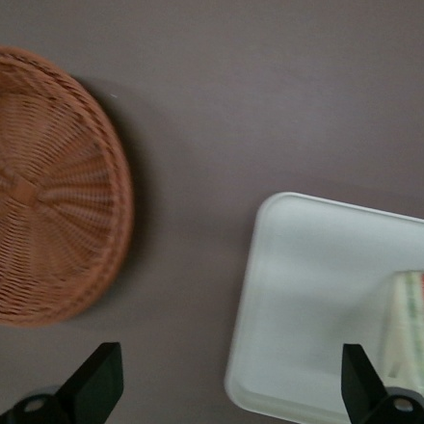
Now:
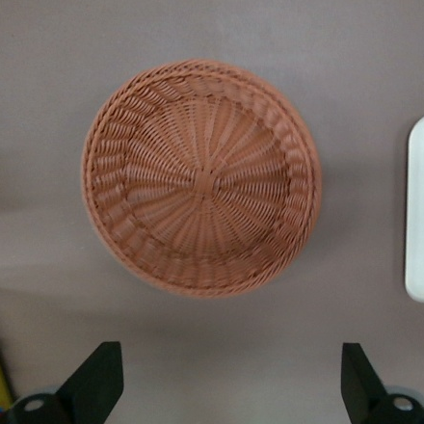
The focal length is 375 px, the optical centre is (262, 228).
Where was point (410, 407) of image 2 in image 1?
on the gripper
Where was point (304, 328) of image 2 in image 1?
hidden
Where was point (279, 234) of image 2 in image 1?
[88, 274]
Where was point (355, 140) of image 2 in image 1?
[203, 195]
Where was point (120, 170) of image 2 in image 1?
out of view
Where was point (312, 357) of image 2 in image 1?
out of view
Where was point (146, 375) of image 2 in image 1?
out of view
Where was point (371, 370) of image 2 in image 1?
on the gripper
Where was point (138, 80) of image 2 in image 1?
out of view
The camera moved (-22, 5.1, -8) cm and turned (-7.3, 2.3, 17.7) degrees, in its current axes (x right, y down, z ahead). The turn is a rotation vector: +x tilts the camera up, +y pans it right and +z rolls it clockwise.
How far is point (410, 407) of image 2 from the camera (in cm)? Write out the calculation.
In image 1: it moves with the camera, so can't triangulate
Depth by eye ≈ 10.1 cm
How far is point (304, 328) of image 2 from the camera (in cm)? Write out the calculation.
In image 1: hidden, so can't triangulate
Depth by eye ≈ 58.0 cm
